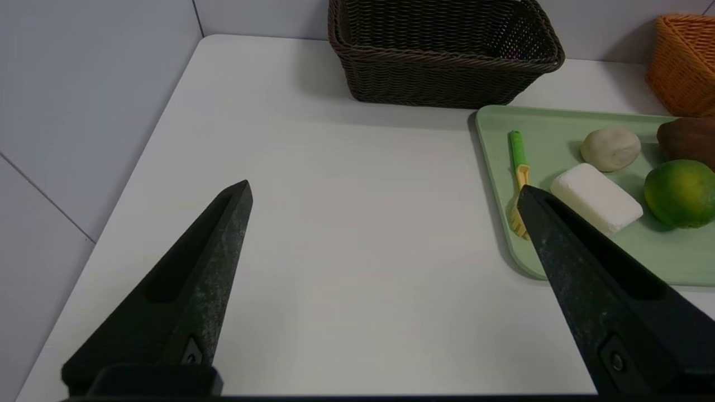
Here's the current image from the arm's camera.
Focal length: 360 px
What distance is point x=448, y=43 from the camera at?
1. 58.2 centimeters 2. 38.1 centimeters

1. 58.2 centimeters

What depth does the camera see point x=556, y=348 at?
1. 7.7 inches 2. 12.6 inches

2. 12.6 inches

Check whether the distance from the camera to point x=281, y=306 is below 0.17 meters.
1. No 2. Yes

1. No

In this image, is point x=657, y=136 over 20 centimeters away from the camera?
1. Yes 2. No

1. Yes

